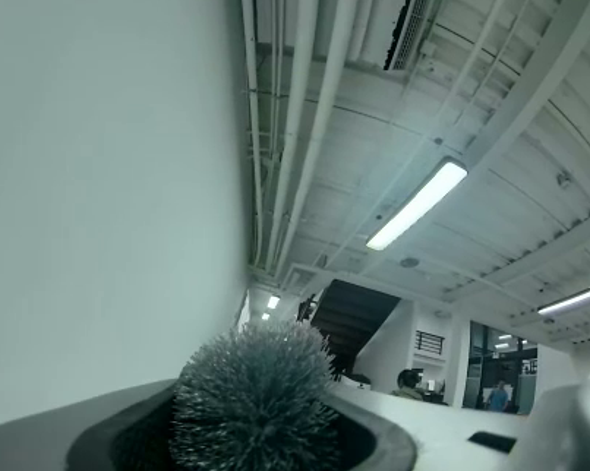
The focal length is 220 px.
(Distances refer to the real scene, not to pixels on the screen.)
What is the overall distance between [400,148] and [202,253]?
5.281 feet

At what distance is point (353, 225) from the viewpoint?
2.565 metres

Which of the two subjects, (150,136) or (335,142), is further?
(335,142)

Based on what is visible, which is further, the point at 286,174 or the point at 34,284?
the point at 286,174

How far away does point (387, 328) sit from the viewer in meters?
3.688

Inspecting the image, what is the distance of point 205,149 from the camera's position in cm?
94.1

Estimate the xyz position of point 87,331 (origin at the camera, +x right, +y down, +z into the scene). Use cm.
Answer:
(-50.5, 22.6, 35.9)

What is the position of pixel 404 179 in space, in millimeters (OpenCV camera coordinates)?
(930, -484, 1876)

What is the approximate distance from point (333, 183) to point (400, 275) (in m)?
1.953

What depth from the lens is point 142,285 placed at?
0.618 meters

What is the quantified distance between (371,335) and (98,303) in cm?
432.7

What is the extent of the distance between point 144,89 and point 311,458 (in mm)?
720

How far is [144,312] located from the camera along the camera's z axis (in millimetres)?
643

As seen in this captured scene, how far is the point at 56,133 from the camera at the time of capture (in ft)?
0.776

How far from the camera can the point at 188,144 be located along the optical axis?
2.515 feet

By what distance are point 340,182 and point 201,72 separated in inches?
61.25

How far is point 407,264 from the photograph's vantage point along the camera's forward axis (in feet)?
7.534

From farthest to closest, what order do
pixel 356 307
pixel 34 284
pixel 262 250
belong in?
pixel 356 307 > pixel 262 250 > pixel 34 284

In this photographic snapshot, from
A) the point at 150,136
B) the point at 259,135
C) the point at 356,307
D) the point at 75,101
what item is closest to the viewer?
the point at 75,101

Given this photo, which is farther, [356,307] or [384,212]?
[356,307]

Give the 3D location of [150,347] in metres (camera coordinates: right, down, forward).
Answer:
(-0.587, 0.459, 0.708)

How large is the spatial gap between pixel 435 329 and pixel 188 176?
4.779 meters

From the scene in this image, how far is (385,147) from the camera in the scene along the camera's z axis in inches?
66.77
